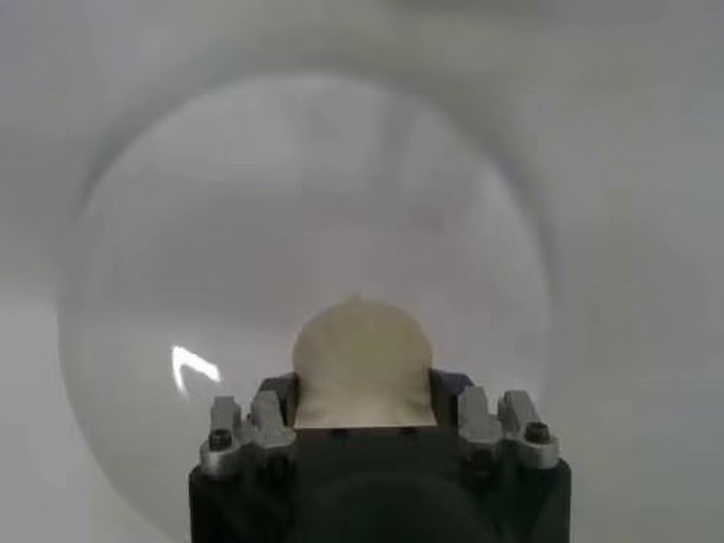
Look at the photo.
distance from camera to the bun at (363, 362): 229 millimetres
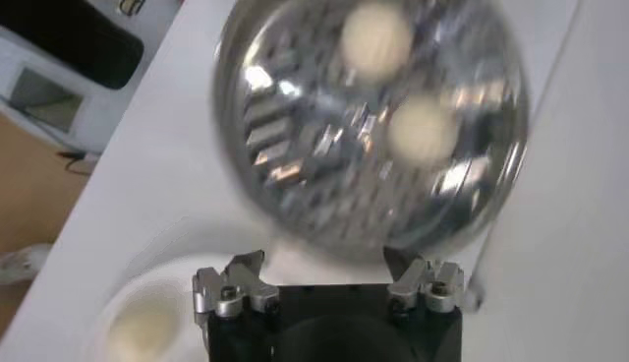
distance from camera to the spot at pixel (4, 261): 1013 millimetres
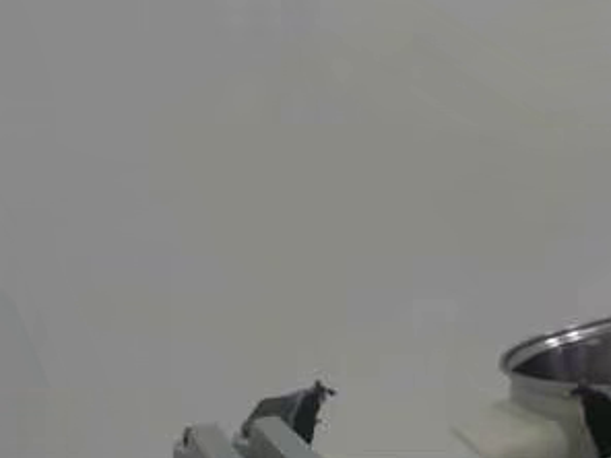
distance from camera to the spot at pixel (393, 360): 723 millimetres
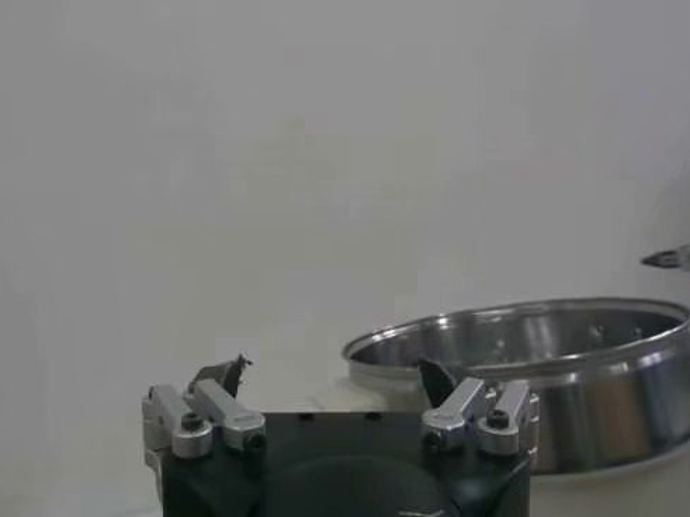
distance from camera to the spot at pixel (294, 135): 733 millimetres
